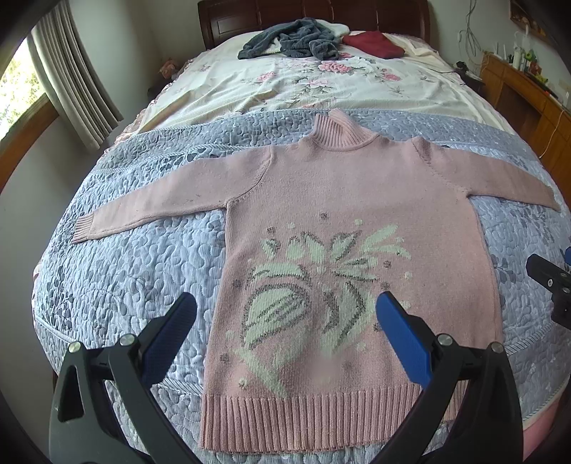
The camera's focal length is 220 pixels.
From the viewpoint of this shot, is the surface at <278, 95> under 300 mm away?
No.
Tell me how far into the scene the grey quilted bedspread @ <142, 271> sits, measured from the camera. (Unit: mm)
298 mm.
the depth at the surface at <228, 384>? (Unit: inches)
8.4 in.
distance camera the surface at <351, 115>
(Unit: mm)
532 mm.
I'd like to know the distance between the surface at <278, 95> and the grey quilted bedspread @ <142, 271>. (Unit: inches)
25.9 in.
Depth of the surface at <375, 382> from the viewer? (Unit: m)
0.200 m.
